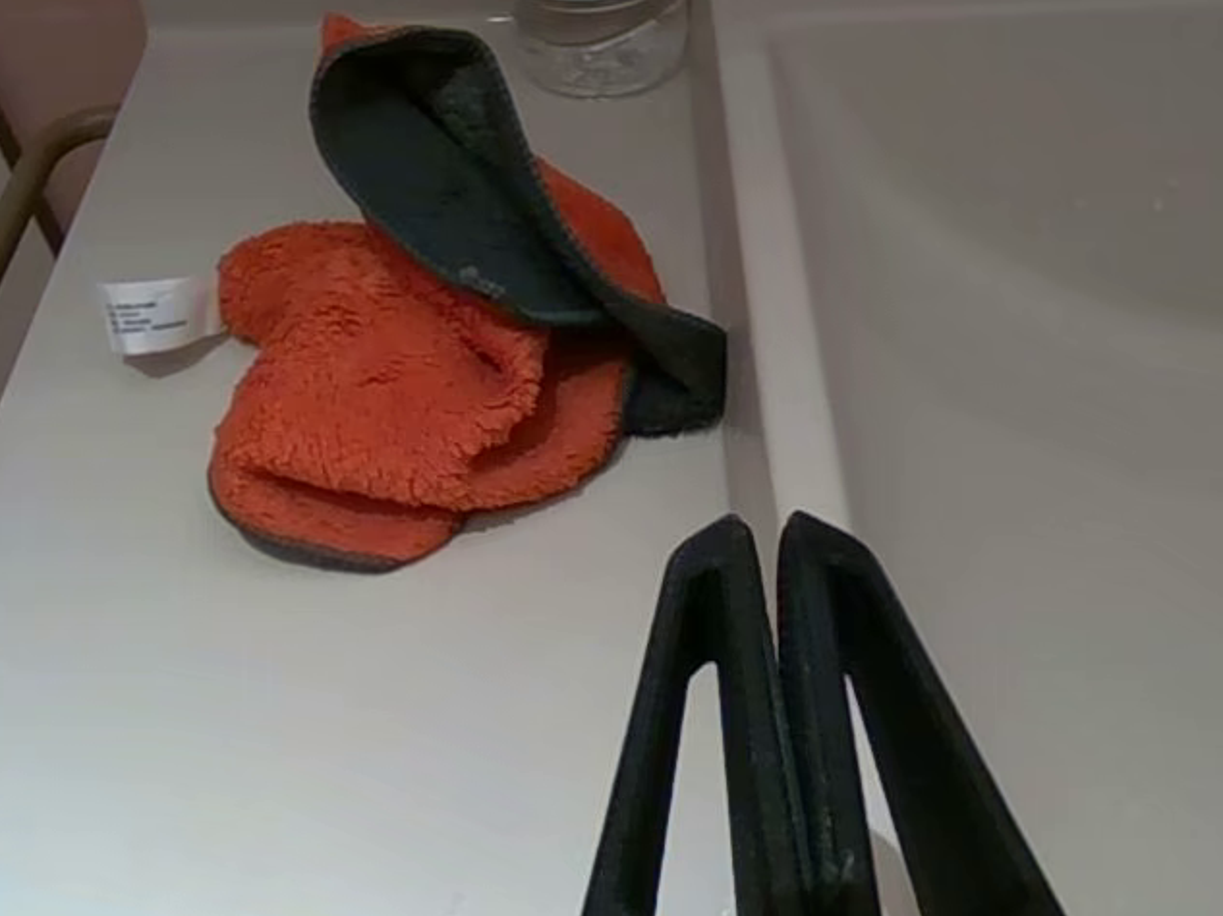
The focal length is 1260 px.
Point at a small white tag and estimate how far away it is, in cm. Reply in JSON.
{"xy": [159, 310], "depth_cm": 37.2}
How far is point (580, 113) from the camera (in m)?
0.476
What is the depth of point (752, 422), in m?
0.311
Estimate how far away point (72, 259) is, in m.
0.419
